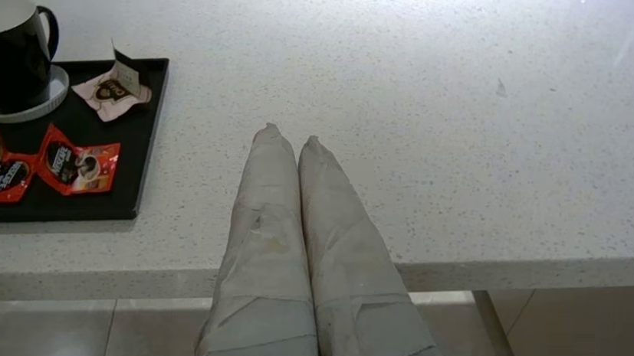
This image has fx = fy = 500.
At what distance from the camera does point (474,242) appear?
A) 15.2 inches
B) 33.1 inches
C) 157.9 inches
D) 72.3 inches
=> A
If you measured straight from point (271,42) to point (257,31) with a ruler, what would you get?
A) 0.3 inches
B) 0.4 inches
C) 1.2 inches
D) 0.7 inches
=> C
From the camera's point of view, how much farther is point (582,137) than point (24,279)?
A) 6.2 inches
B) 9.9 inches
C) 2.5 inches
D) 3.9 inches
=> A
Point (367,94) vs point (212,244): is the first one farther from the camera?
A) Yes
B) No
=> A
